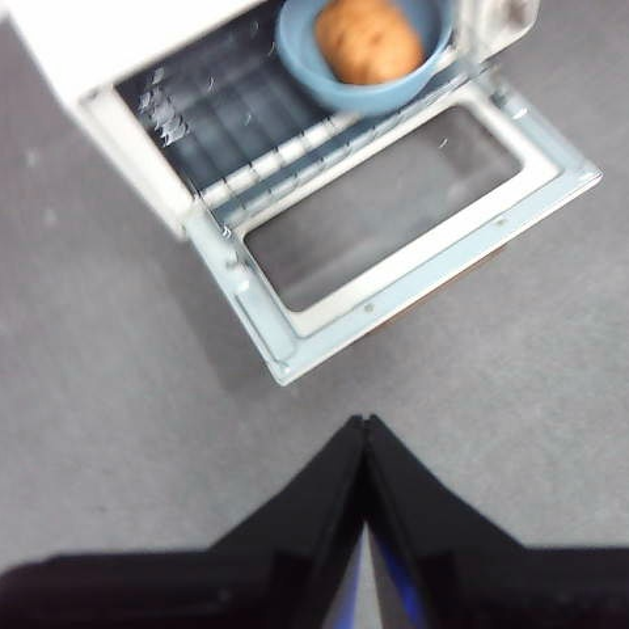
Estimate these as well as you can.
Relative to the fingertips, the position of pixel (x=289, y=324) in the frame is higher.
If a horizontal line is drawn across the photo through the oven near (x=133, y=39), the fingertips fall below it.
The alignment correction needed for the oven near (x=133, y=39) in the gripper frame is 13 centimetres to the left and 10 centimetres up.
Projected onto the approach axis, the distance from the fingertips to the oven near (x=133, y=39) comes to 27 centimetres.
